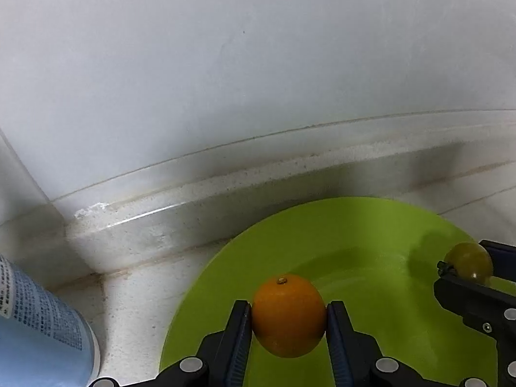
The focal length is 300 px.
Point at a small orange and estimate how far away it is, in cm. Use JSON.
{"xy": [287, 307], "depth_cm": 10.4}
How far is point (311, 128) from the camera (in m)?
0.162
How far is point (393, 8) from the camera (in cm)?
10.8
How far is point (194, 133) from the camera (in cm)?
13.7
